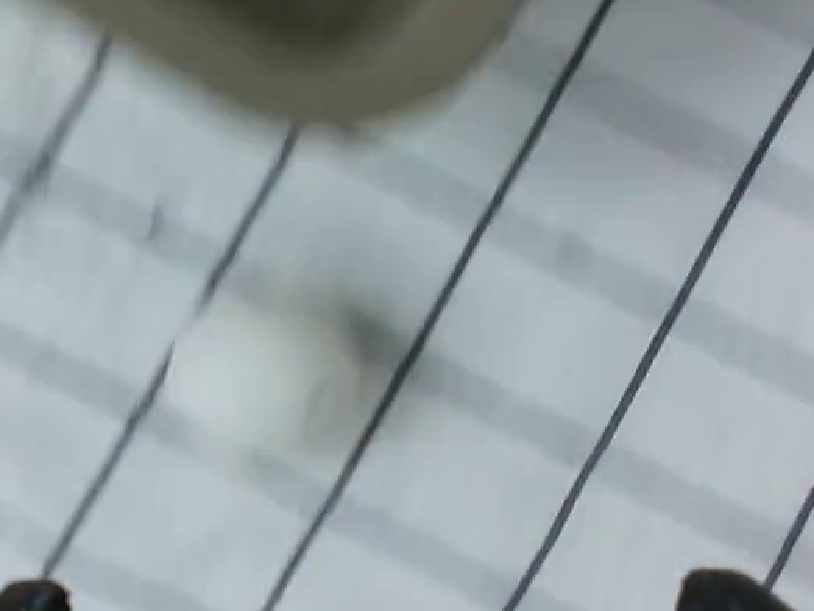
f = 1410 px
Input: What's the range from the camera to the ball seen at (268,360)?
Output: Maybe 0.310 m.
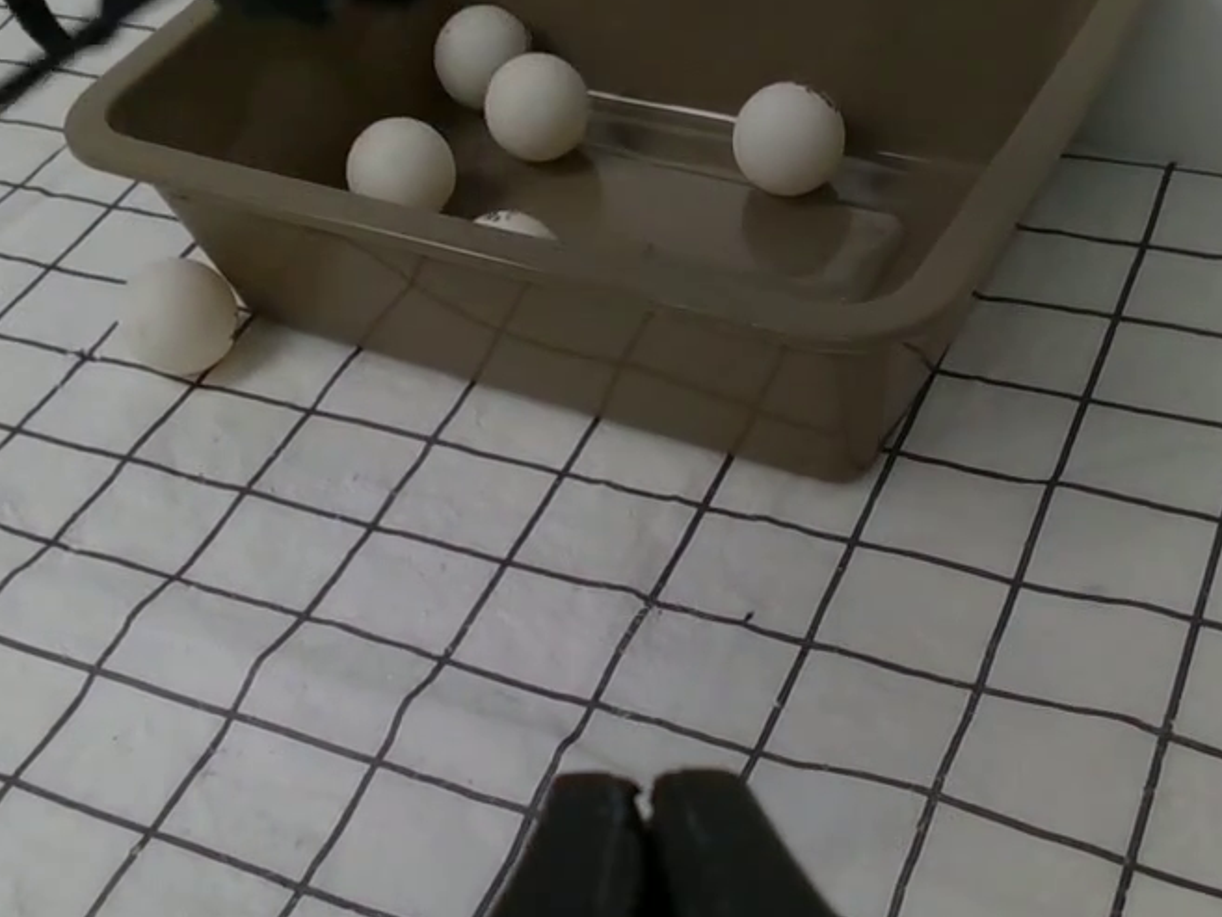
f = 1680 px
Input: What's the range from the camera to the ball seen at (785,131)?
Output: Maybe 0.606 m.
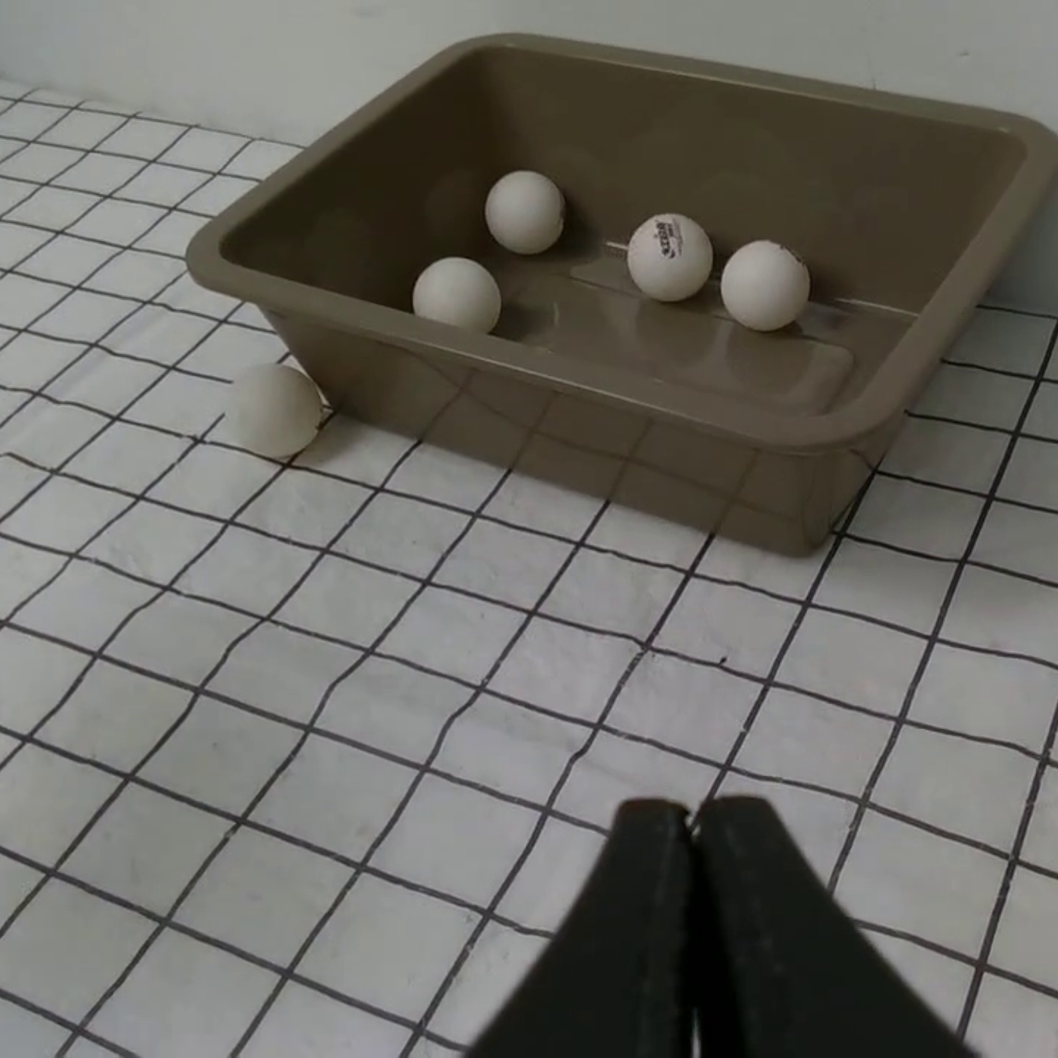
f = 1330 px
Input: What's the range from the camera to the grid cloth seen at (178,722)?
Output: Maybe 0.494 m.
